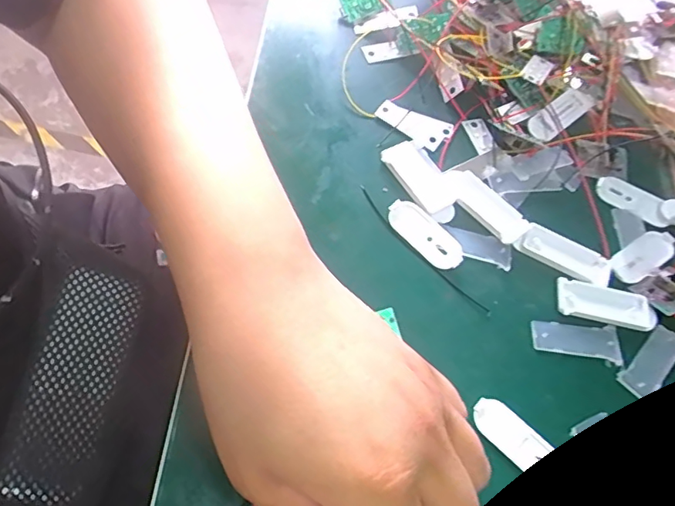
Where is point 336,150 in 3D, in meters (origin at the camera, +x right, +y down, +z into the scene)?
(-0.001, -0.065, 0.344)

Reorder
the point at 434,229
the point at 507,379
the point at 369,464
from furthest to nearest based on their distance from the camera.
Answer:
1. the point at 434,229
2. the point at 507,379
3. the point at 369,464

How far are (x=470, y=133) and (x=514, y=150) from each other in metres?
0.032

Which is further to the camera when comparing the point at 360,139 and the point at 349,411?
the point at 360,139

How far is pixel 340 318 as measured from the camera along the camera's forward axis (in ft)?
0.688

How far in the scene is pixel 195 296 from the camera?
0.201m

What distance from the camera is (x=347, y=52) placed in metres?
0.380

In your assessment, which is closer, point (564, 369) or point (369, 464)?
point (369, 464)

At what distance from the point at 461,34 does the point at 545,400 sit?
25.3 cm

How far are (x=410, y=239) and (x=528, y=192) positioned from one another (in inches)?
3.44

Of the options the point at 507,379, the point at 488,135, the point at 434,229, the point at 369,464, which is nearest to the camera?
the point at 369,464

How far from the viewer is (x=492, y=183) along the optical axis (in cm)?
34.8

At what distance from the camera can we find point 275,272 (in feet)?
0.674

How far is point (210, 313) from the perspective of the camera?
0.196 metres

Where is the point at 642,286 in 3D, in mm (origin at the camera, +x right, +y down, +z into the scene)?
(178, 20, 333)

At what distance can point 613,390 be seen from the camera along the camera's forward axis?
30.1 cm

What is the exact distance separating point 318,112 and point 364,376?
0.214 meters

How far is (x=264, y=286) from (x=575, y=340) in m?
0.195

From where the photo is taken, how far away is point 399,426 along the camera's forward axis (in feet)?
0.626

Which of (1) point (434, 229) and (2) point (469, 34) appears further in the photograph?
(2) point (469, 34)

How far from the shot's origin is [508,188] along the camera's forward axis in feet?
1.143

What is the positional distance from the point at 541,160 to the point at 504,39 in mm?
97

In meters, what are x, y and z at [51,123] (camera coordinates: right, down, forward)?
(-0.665, -0.300, 1.206)
